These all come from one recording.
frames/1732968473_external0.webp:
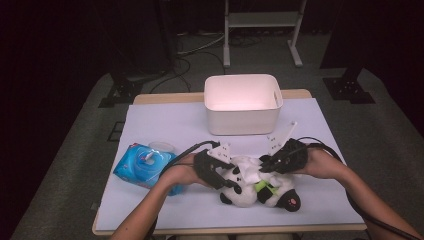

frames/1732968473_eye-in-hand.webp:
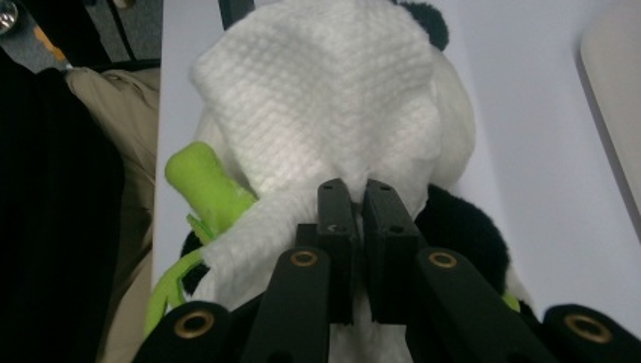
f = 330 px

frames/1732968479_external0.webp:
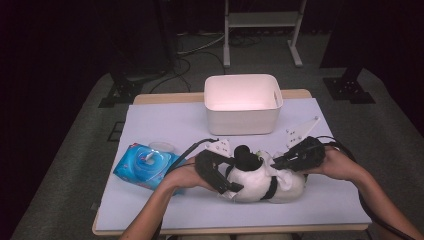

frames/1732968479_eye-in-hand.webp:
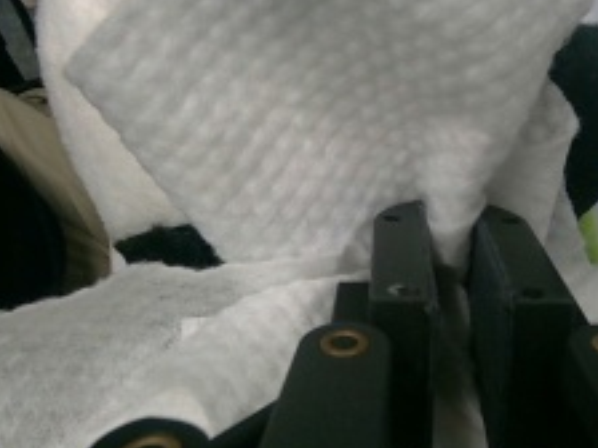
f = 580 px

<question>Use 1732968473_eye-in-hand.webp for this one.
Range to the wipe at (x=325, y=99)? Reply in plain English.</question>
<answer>Looking through the camera, the wipe at (x=325, y=99) is about 11.2 cm away.</answer>
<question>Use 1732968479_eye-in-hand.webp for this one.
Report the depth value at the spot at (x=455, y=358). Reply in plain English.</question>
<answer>The spot at (x=455, y=358) lies at roughly 9.4 cm from the camera.</answer>
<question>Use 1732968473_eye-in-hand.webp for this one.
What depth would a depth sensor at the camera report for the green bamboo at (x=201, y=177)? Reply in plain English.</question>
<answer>In camera coordinates, the green bamboo at (x=201, y=177) has a depth of 11.8 cm.</answer>
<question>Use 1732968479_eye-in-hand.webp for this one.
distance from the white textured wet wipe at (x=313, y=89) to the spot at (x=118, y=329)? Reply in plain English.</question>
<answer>The spot at (x=118, y=329) lies at a distance from the white textured wet wipe at (x=313, y=89) of about 5.8 cm.</answer>
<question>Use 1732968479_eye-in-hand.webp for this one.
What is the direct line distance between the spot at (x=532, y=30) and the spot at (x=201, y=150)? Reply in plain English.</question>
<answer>The straight-line distance between the spot at (x=532, y=30) and the spot at (x=201, y=150) is 5.8 cm.</answer>
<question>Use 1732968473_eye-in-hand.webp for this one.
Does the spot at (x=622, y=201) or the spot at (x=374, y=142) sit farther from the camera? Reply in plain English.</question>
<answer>Of the two, the spot at (x=622, y=201) and the spot at (x=374, y=142), the farther is the spot at (x=622, y=201).</answer>
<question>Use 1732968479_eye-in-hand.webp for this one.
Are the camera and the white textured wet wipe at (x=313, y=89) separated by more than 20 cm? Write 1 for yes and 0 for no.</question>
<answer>0</answer>
